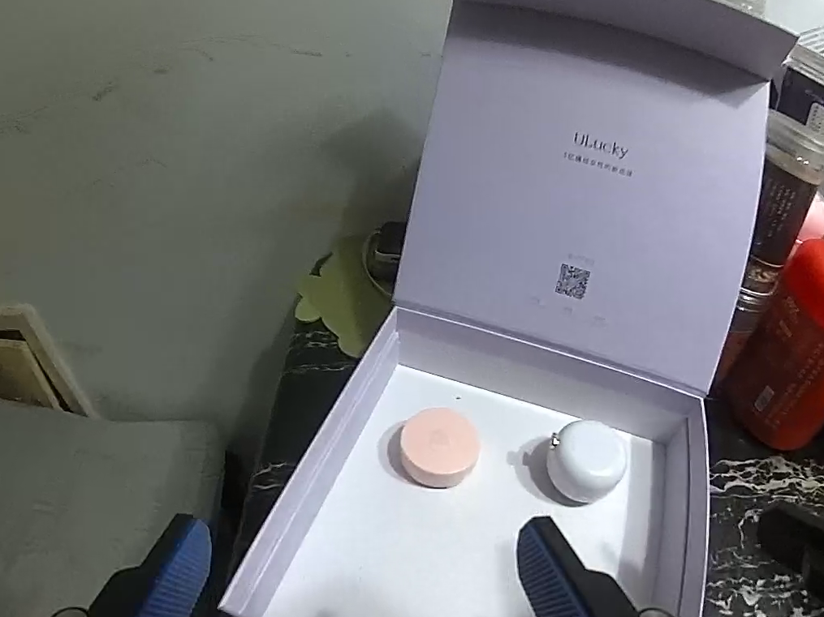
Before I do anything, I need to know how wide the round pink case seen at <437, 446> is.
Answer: About 5.1 centimetres
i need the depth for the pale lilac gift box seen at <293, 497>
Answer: About 25.4 centimetres
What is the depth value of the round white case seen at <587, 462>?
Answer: About 27.6 centimetres
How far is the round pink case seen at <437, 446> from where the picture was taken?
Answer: About 30.3 centimetres
